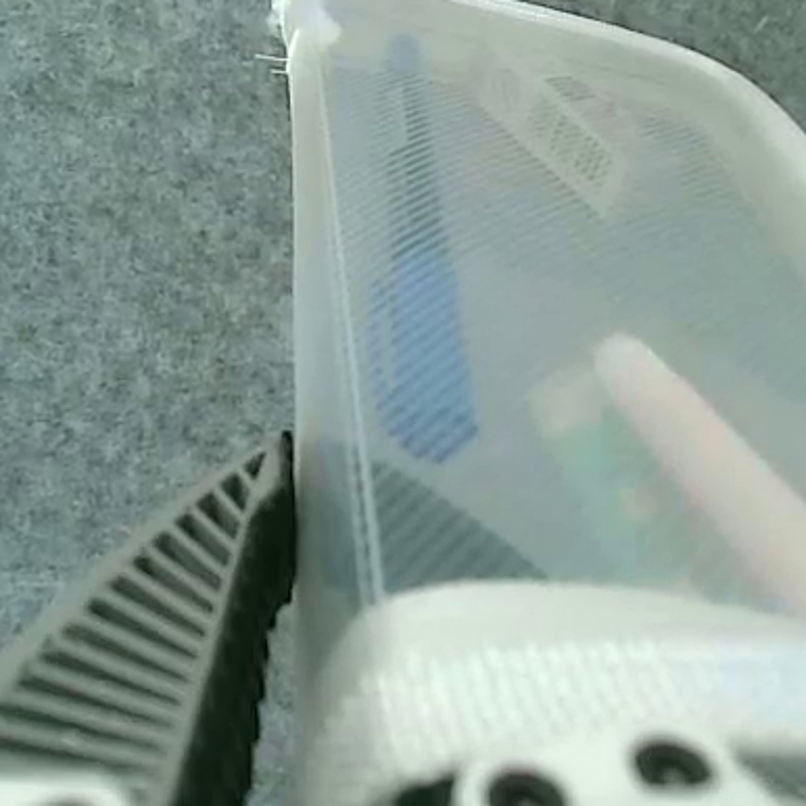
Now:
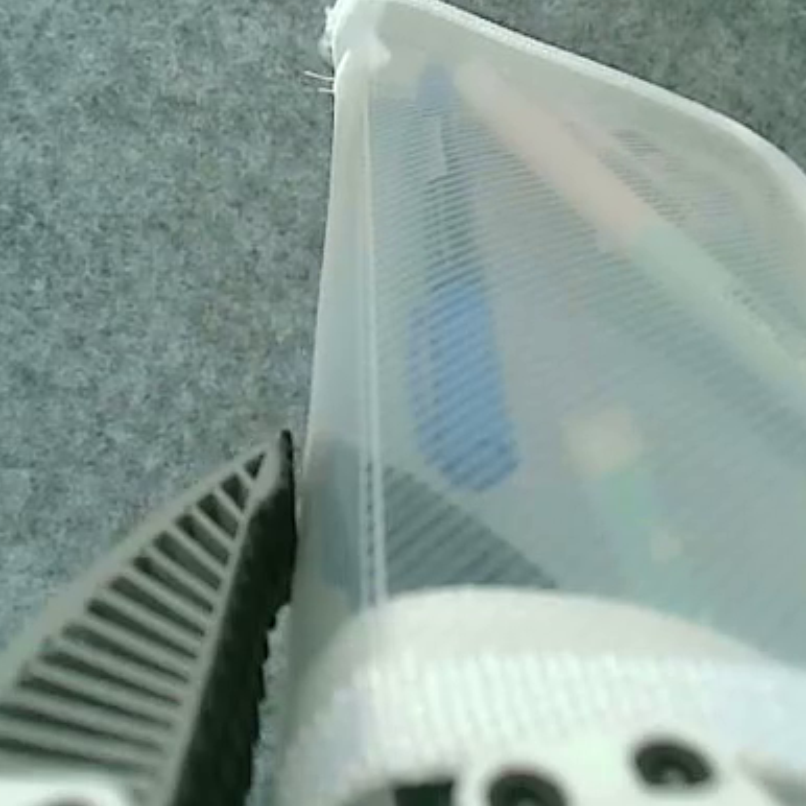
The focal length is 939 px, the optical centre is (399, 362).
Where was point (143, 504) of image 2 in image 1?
[106, 492]
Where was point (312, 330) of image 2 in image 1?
[272, 312]
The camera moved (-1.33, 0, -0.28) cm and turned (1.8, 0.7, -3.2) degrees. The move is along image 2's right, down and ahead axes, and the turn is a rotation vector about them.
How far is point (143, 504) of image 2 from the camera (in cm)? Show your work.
In image 1: (106, 492)
Lens distortion: small
Without the rotation = (106, 492) rotated by (-1.8, -0.7, 3.2) degrees = (84, 506)
Shift in x = 84 - 143 = -59 px
Pixels from centre = 84 - 399 = -315 px
Depth = (focal length * move right - pixels from centre * move ahead) / shift = (939 * (-1.33) - (-315) * (-0.28)) / (-59) = (-1248.87 - 88.2) / (-59) = -1337.07 / (-59) = 22.7 cm
